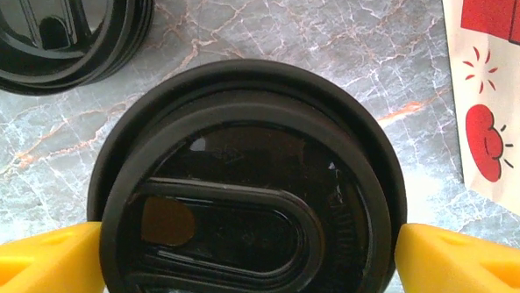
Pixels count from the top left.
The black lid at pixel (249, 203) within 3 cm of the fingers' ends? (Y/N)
Y
